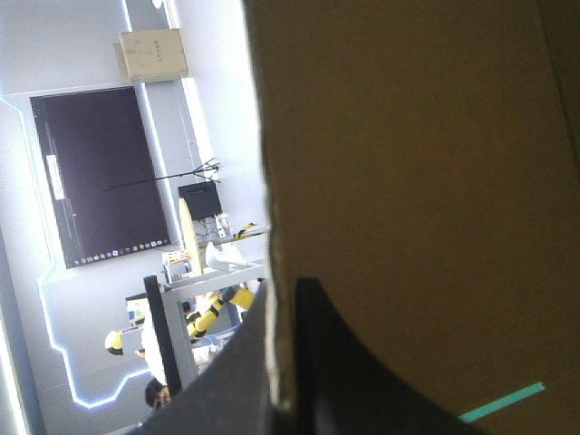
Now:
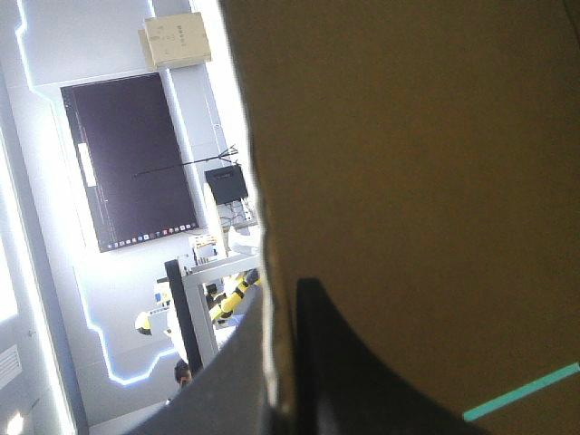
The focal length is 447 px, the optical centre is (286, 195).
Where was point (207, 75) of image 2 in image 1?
[182, 91]
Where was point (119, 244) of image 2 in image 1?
[86, 260]
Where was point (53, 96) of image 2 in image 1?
[22, 106]
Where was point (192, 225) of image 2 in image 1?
[164, 241]
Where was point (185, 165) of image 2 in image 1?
[158, 180]
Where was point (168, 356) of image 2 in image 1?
[137, 378]
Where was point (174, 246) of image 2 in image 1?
[145, 262]
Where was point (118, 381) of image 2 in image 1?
[83, 405]
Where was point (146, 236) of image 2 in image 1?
[115, 253]
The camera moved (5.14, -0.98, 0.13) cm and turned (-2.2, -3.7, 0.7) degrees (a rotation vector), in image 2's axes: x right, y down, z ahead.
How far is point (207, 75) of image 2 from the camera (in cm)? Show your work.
In image 1: (182, 91)
Lens distortion: small
Without the rotation = (182, 91) rotated by (2.2, 3.7, -0.7) degrees = (210, 75)
Disparity in x = 210 - 207 = 3 px, too small to triangulate
Depth ~ 629.1 cm
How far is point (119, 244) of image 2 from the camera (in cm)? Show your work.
In image 1: (86, 260)
Lens distortion: small
Without the rotation = (86, 260) rotated by (2.2, 3.7, -0.7) degrees = (121, 243)
Disparity in x = 121 - 119 = 2 px, too small to triangulate
Depth ~ 566.3 cm
